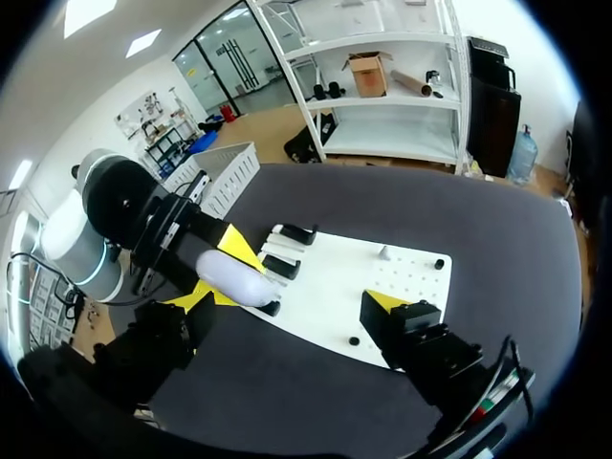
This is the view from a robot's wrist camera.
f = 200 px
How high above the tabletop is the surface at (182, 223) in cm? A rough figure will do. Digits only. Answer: 18
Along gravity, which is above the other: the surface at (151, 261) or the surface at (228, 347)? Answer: surface at (151, 261)
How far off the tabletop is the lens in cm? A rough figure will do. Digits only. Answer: 26
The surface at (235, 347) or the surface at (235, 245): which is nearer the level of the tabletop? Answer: surface at (235, 347)
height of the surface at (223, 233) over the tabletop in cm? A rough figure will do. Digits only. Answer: 17
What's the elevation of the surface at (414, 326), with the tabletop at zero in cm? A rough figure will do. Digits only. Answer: 18
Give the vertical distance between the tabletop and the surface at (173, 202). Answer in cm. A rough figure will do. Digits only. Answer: 20
